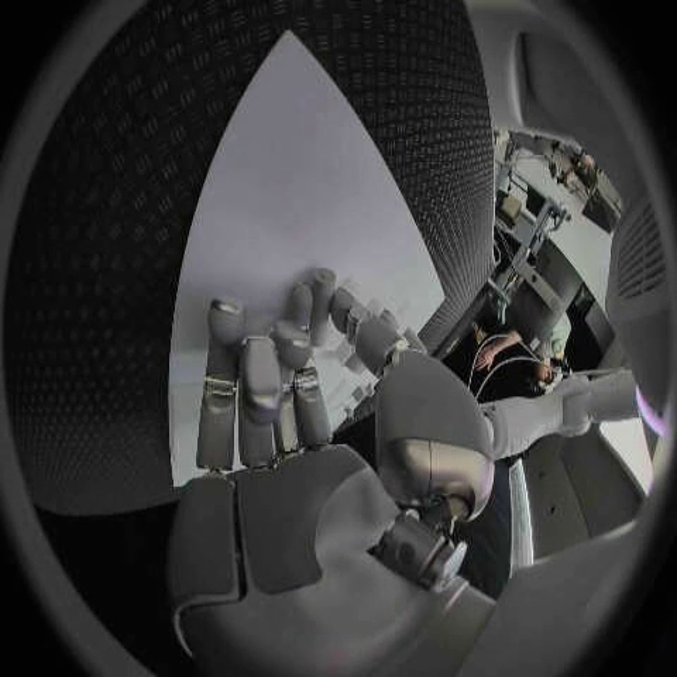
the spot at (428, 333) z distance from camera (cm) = 43.2
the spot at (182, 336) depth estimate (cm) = 9.2
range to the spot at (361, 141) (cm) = 8.3
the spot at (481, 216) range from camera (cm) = 22.7
